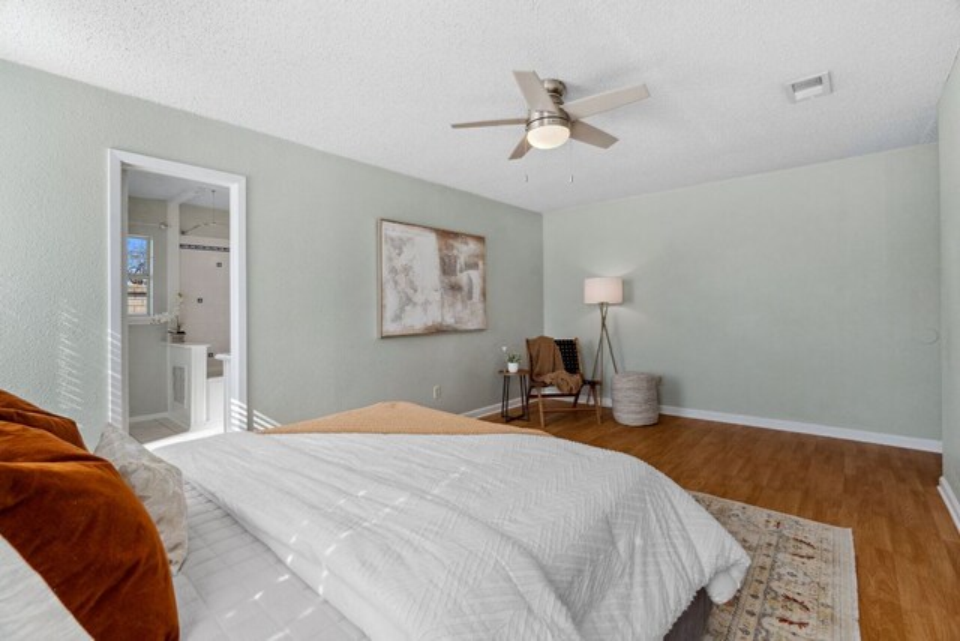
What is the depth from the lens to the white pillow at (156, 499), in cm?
116.9
